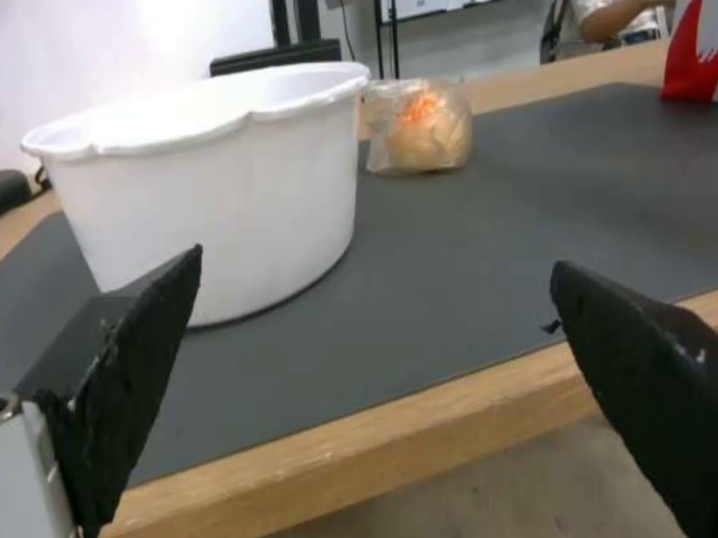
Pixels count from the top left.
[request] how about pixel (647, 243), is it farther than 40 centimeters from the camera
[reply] nope
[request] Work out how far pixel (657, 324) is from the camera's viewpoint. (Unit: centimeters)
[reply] 8.8 centimeters
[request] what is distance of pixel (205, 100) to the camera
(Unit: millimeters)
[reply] 399 millimeters
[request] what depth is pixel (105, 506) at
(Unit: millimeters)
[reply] 77 millimeters
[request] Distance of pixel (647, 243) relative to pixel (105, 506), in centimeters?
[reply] 32.5 centimeters
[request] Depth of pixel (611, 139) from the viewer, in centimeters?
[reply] 45.6 centimeters
